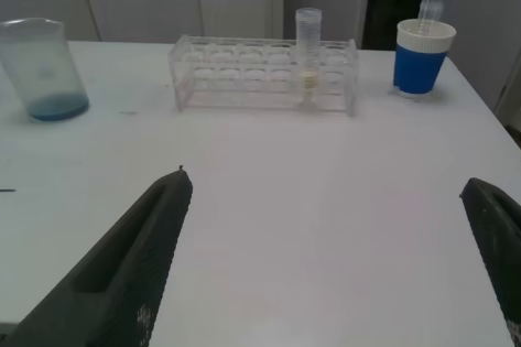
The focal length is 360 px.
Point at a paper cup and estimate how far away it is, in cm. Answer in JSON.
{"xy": [421, 53], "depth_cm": 47.6}
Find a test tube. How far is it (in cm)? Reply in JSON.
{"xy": [311, 67], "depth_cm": 45.4}
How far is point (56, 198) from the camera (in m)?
0.348
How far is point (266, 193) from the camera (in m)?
0.359
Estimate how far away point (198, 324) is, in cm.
25.6
